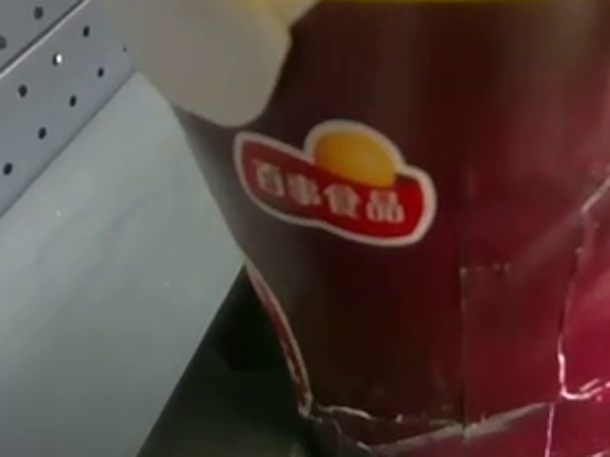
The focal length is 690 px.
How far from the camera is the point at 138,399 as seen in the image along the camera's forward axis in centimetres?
25.8

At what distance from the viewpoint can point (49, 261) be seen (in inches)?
12.37

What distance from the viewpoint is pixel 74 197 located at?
34.2cm

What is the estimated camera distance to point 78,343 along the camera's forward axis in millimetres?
280

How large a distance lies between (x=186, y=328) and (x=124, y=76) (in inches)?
7.40

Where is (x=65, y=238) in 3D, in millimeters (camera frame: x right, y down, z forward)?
(-103, 4, 323)

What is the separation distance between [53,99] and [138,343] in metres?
0.151

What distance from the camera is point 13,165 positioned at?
344 millimetres

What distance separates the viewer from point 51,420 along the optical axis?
0.259 metres

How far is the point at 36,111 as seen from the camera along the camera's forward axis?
35.2 centimetres

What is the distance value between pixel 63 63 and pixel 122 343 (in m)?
0.163

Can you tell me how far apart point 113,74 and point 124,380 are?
0.648 feet

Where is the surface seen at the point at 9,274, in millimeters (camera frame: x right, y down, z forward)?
(-121, 19, 313)

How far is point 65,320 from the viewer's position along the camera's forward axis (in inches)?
11.41

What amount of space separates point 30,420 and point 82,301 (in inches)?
2.02

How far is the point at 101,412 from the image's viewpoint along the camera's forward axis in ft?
0.845

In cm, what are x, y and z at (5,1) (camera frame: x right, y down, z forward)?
(-13.1, -10.2, 32.5)

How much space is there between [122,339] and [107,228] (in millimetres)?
64
